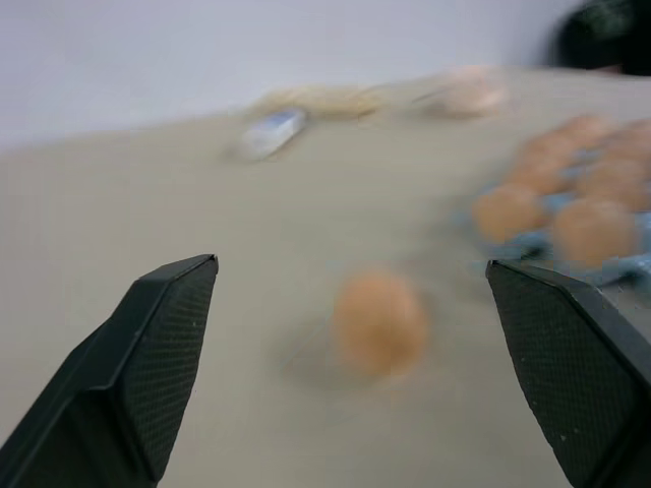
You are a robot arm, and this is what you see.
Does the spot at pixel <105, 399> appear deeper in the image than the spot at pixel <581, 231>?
No

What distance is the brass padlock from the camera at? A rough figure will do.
Can't see any brass padlock

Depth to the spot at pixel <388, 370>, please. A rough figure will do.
17 cm

